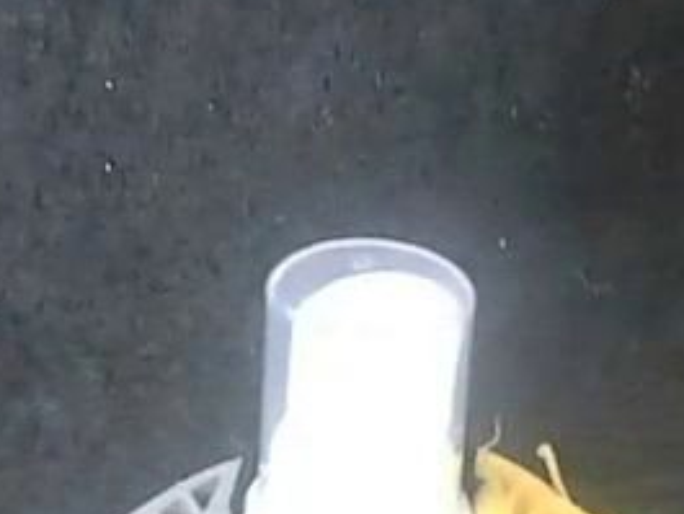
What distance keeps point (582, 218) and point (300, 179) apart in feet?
0.144

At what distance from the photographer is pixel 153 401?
19.6 cm

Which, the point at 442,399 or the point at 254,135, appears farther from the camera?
the point at 254,135

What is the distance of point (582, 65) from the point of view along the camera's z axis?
17.2cm

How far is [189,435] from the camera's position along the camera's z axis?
0.198 meters

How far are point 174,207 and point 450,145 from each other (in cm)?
4.3

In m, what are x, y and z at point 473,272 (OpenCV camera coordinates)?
(0.021, 0.002, 0.185)

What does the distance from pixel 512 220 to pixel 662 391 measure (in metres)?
0.040

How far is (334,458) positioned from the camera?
0.113m

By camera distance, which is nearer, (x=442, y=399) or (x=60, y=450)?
(x=442, y=399)

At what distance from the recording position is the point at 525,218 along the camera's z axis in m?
0.181

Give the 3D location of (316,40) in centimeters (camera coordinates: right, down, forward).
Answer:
(-0.4, -3.1, 17.2)

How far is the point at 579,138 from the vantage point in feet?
0.576

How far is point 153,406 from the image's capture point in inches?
7.73

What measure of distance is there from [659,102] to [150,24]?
7.5cm

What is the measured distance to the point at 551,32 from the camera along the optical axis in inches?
6.69

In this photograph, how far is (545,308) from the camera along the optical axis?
0.187 m

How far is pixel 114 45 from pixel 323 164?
35 mm

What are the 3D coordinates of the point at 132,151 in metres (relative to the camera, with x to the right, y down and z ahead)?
(-0.031, -0.016, 0.180)

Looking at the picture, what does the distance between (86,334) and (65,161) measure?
0.029m

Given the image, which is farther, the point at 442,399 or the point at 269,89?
the point at 269,89
